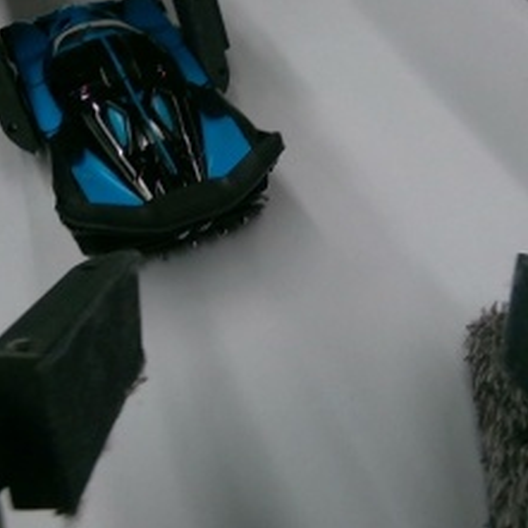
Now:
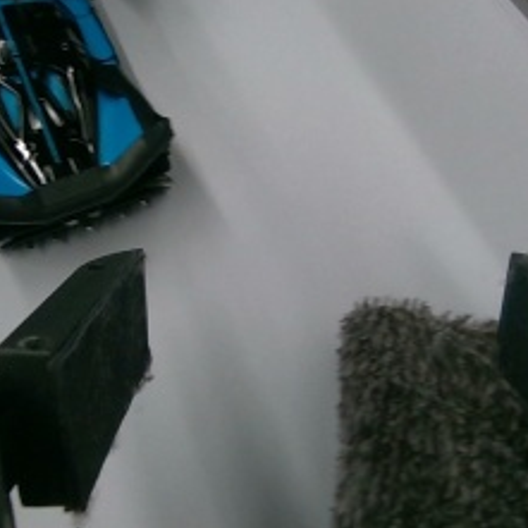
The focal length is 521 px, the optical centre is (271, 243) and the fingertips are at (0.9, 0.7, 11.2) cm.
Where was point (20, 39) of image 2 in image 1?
[126, 63]
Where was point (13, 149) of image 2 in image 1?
[123, 165]
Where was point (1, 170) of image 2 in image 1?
[114, 184]
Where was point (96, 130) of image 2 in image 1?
[202, 147]
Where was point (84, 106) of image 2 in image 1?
[188, 125]
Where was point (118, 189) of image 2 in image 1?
[234, 200]
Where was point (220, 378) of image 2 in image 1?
[326, 387]
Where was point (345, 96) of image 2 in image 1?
[427, 121]
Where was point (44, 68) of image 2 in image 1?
[149, 90]
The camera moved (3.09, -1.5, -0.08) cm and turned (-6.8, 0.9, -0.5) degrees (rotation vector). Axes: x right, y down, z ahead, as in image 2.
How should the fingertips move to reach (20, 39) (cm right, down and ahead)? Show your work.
Match in image 1: (126, 63)
Lens distortion: small
With the camera's turn undone = (126, 63) rotated by (6.8, -0.9, 0.5) degrees = (111, -12)
Disparity in x = 111 - 20 = 91 px
Pixels from centre = 111 - 271 = -160 px
Depth = (focal length · move right - pixels from centre · move ahead) / disparity = (521 · 3.09 - (-160) · (-0.08)) / 91 = (1609.89 - 12.8) / 91 = 1597.09 / 91 = 17.6 cm
Right of the camera ≈ -8.6 cm
Down from the camera ≈ -7.0 cm
From the fingertips = (right, down, depth) - fingertips = (-8.6, -7.0, 17.6) - (0.9, 0.7, 11.2) = (-9.5, -7.7, 6.4) cm
Between the fingers? no
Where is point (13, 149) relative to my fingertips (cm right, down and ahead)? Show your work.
Match in image 1: (123, 165)
Lens distortion: small
With the camera's turn undone = (123, 165) rotated by (6.8, -0.9, 0.5) degrees = (111, 98)
Disparity in x = 111 - 13 = 98 px
Pixels from centre = 111 - 271 = -160 px
Depth = (focal length · move right - pixels from centre · move ahead) / disparity = (521 · 3.09 - (-160) · (-0.08)) / 98 = (1609.89 - 12.8) / 98 = 1597.09 / 98 = 16.3 cm
Right of the camera = (x - centre x) · depth / focal length = (13 - 271) · 16.3 / 521 = -8.1 cm
Down from the camera = (y - centre y) · depth / focal length = (149 - 243) · 16.3 / 521 = -2.9 cm
From the fingertips = (right, down, depth) - fingertips = (-8.1, -2.9, 16.3) - (0.9, 0.7, 11.2) = (-9.0, -3.6, 5.1) cm
Between the fingers? no
